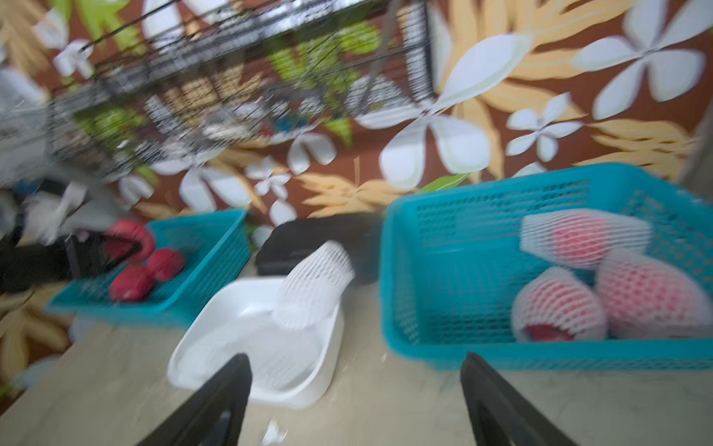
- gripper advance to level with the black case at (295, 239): 36.8 cm
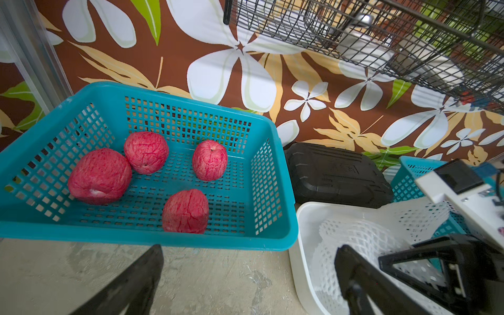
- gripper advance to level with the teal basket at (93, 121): 23.3 cm
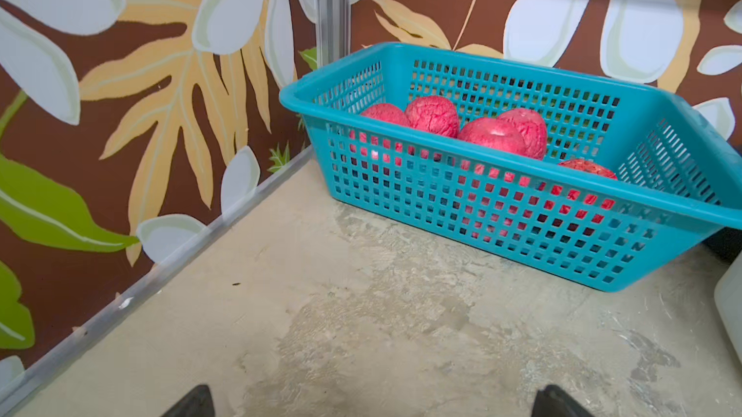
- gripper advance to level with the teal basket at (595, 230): 14.5 cm
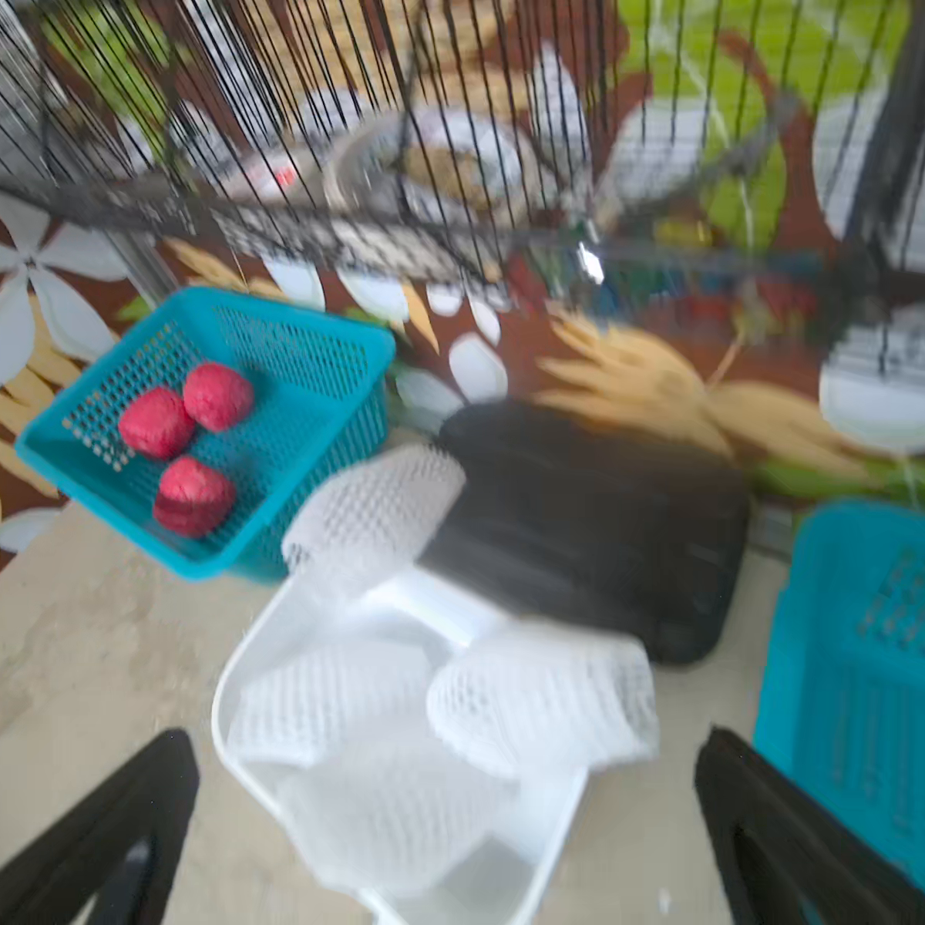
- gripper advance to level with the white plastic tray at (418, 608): 26.1 cm
